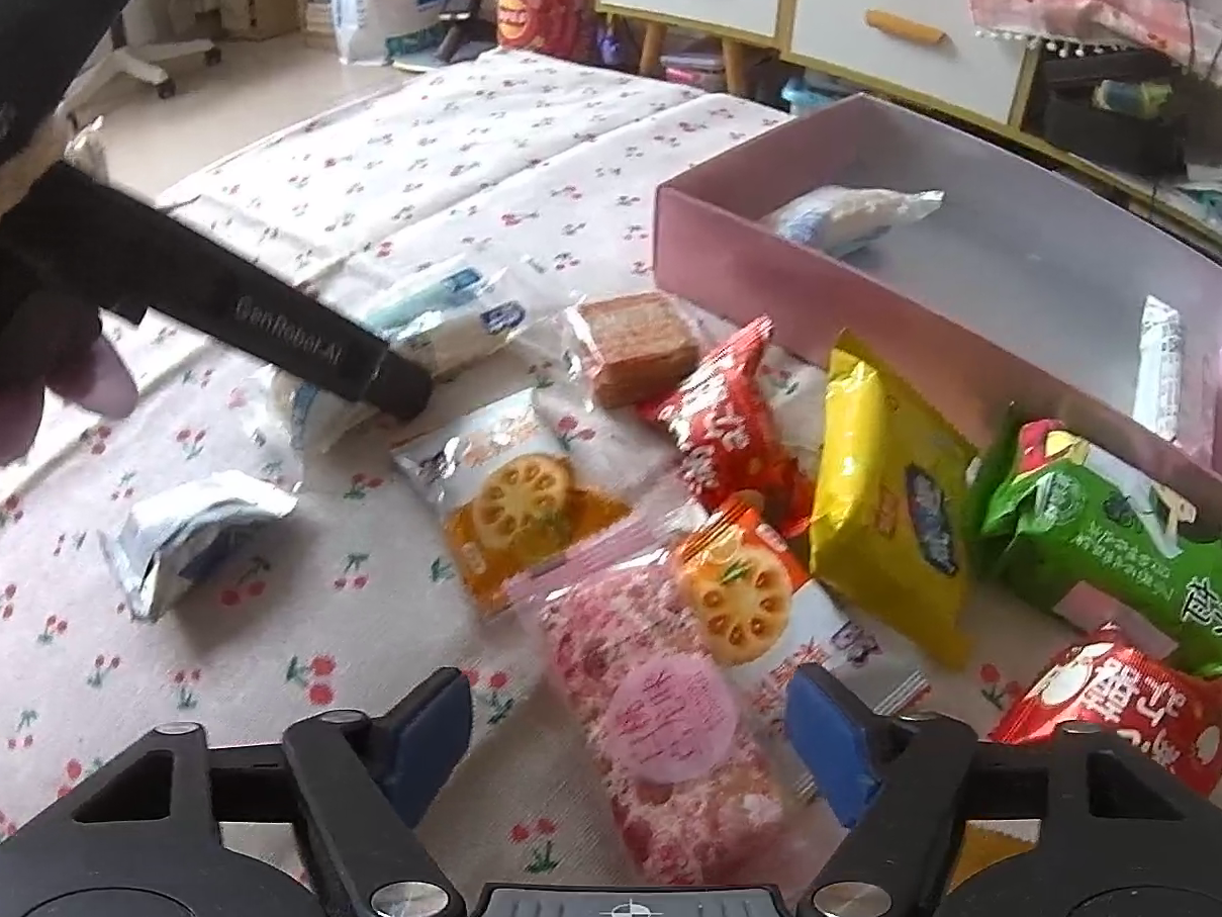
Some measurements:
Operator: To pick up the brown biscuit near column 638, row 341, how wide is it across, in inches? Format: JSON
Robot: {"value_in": 1.5}
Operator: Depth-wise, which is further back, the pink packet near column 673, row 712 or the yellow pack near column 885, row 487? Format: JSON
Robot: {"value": "yellow pack"}
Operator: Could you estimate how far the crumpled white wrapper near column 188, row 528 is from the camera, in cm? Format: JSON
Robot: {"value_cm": 19.1}
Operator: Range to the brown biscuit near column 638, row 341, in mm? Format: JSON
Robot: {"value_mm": 247}
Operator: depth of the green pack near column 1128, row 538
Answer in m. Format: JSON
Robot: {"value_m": 0.177}
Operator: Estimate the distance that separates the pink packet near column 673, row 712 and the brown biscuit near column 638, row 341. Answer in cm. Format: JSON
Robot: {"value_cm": 13.5}
